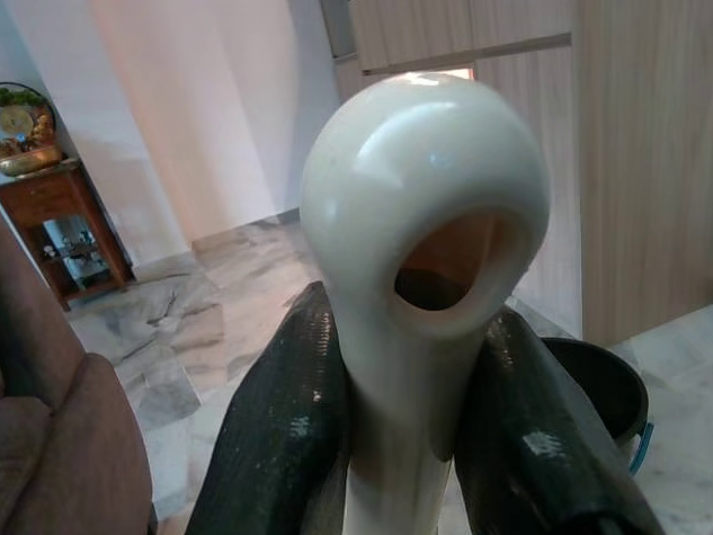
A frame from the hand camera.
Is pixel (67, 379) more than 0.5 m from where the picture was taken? yes
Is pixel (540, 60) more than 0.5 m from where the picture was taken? yes
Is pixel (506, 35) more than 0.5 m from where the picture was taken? yes
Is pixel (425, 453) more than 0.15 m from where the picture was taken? no
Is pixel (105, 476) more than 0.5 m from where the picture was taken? yes
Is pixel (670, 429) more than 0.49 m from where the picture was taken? yes
